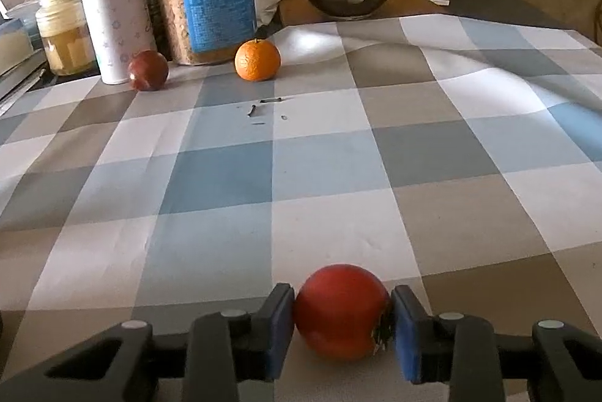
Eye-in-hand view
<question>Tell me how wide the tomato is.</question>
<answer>2.6cm.</answer>
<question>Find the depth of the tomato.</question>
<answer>13.0cm.</answer>
